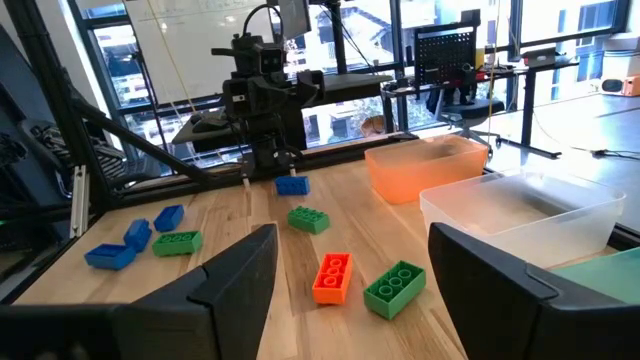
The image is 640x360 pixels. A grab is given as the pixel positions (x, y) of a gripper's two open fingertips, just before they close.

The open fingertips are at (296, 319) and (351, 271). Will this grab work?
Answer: No

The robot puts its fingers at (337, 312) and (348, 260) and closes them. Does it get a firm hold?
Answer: Yes

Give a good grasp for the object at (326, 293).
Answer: [[311, 282], [358, 284]]

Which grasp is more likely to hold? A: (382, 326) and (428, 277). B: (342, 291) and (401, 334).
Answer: A

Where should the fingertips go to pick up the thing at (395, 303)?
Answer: [[374, 272], [432, 310]]

